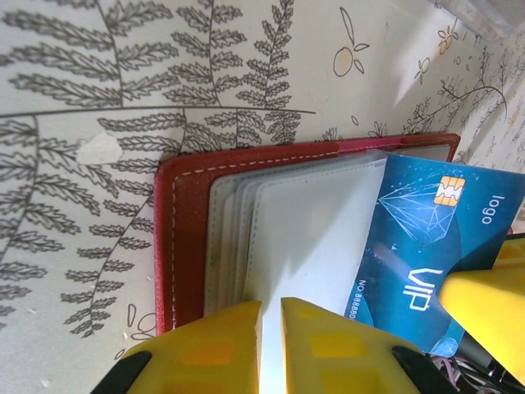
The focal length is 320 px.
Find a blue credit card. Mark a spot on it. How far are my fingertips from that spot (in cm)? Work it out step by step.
Where the fingertips would meet: pixel (271, 314), depth ≈ 9.4 cm
Blue credit card: pixel (444, 215), depth ≈ 11.8 cm
Forward = object depth − fingertip depth = 11.8 − 9.4 = 2.4 cm
Right of the fingertips ≈ 6.5 cm
Down from the fingertips ≈ -2.8 cm
Distance = √(forward² + right² + down²) = √(2.4² + 6.5² + (-2.8)²) = 7.5 cm
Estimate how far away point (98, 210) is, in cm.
6.1
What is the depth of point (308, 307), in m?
0.08
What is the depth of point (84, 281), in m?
0.07
